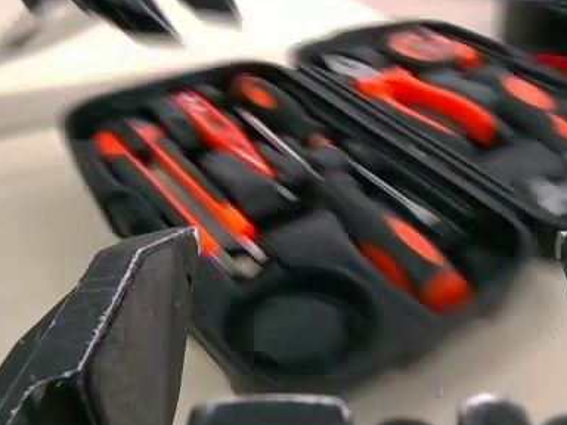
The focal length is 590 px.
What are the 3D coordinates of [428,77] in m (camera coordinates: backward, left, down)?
(-0.372, -0.095, -0.088)

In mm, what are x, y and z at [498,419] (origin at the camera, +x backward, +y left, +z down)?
(-49, -19, 18)

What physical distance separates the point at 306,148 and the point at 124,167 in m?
0.094

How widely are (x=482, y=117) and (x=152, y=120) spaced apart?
18.9 centimetres

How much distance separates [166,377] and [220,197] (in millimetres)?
197

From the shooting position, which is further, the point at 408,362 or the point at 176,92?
the point at 176,92

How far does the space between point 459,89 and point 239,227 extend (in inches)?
7.05

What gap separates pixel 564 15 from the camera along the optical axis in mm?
404

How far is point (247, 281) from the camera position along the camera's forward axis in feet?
0.774

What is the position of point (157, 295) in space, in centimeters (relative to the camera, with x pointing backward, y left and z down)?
(-8.3, 1.7, 1.2)

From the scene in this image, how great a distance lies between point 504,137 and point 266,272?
158mm

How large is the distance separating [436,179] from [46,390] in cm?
24.1

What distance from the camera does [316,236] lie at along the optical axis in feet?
0.820

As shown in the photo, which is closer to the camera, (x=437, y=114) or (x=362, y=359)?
(x=362, y=359)

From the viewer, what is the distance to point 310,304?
226 mm

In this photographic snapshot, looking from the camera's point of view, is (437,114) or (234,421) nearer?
(234,421)

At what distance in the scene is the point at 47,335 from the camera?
66 millimetres

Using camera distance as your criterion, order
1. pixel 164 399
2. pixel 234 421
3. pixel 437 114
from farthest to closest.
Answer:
pixel 437 114
pixel 164 399
pixel 234 421

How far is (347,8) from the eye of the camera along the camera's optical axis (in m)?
0.573

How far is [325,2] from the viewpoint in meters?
0.594

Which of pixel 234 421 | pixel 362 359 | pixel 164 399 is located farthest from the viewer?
pixel 362 359

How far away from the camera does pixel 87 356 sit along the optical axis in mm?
62

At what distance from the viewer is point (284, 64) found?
1.535 ft
